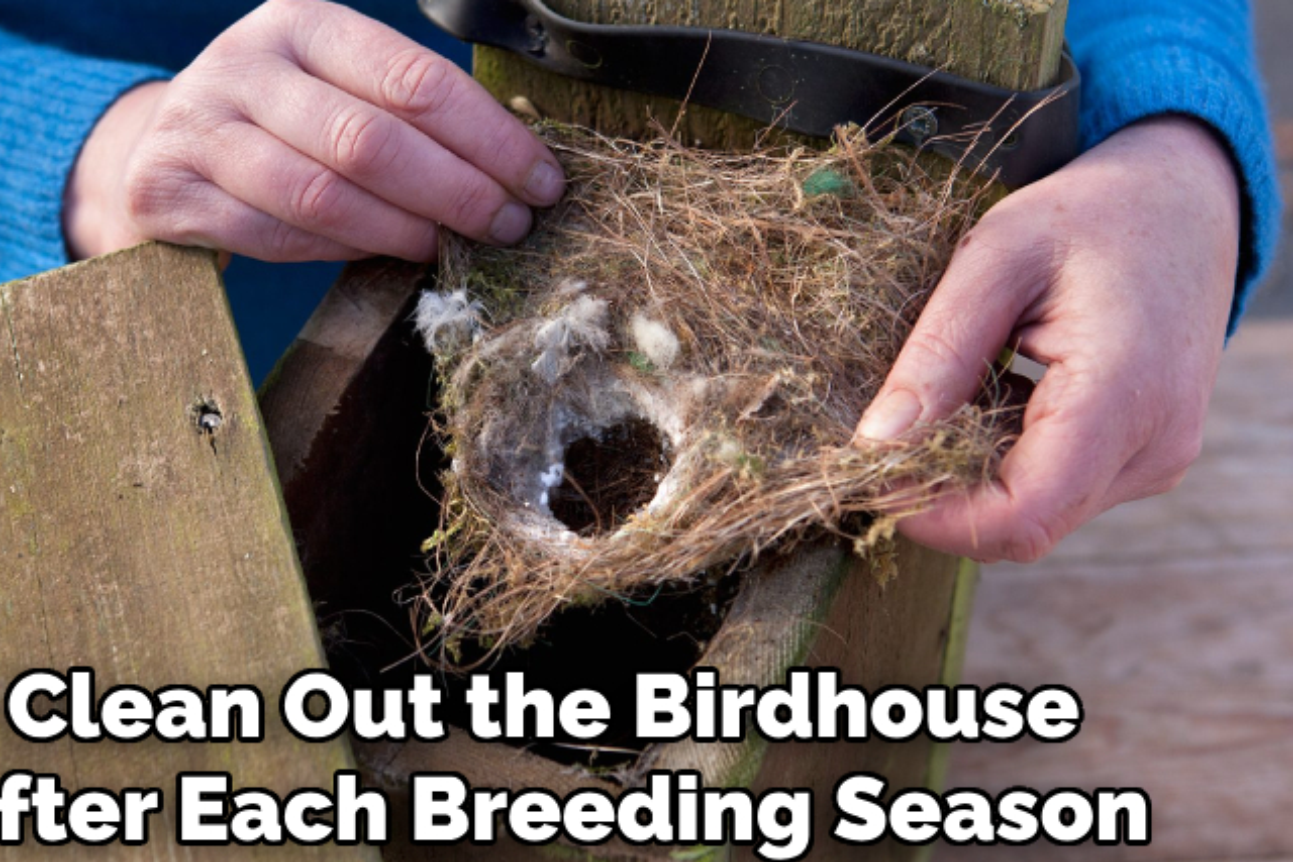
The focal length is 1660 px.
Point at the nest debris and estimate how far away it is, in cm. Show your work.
Location: (683, 374)
Edges: (429, 544), (986, 184)
Size in the image = √((986 − 429)² + (544 − 184)²) = 663 px
Real size ≈ 16.5 cm
Depth = focal length × real size ÷ size in the image = 1660 × 16.5 ÷ 663 = 41.3 cm
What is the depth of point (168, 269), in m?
0.41
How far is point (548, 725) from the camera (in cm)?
40.1
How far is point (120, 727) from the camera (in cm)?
34.8
